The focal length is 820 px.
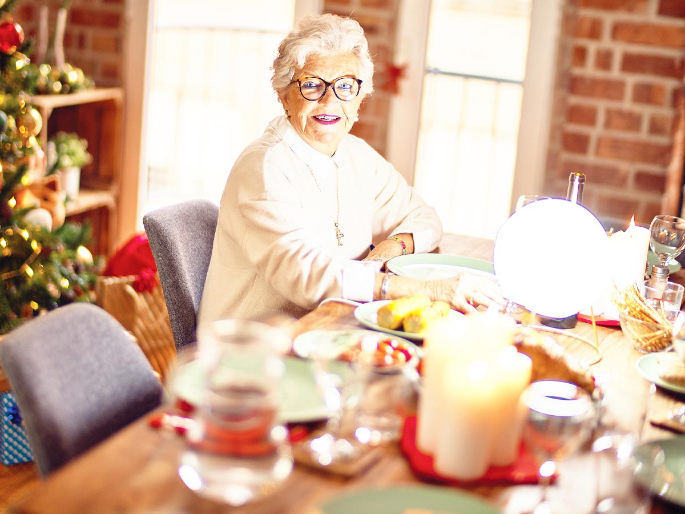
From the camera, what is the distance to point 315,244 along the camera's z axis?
5.91 feet

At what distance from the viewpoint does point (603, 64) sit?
9.62 ft

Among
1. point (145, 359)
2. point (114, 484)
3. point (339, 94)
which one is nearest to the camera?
point (114, 484)

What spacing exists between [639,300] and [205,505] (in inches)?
38.6

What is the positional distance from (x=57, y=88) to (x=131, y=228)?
2.51ft

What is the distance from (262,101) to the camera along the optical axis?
3.59 meters

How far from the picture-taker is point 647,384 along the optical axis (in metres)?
1.38

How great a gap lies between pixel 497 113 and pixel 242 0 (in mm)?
1179

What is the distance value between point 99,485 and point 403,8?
8.51 ft

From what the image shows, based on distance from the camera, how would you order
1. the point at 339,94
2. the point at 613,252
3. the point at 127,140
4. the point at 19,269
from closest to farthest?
1. the point at 613,252
2. the point at 339,94
3. the point at 19,269
4. the point at 127,140

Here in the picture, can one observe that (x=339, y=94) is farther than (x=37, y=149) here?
No

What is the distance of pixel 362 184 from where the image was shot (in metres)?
2.25

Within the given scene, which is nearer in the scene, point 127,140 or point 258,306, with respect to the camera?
point 258,306

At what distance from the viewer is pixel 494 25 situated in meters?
3.15

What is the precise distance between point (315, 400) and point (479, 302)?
648mm

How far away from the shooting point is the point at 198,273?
200 cm

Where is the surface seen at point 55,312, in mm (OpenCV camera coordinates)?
(-444, 85, 1275)

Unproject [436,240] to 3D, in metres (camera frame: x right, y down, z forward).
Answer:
(0.26, -0.05, 2.29)

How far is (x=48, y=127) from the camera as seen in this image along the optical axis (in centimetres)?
368

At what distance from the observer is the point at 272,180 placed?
188cm

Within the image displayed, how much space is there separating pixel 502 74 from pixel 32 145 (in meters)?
1.75

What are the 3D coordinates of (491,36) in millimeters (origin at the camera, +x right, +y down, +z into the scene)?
(572, -846, 3170)

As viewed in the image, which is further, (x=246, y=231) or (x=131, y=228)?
(x=131, y=228)
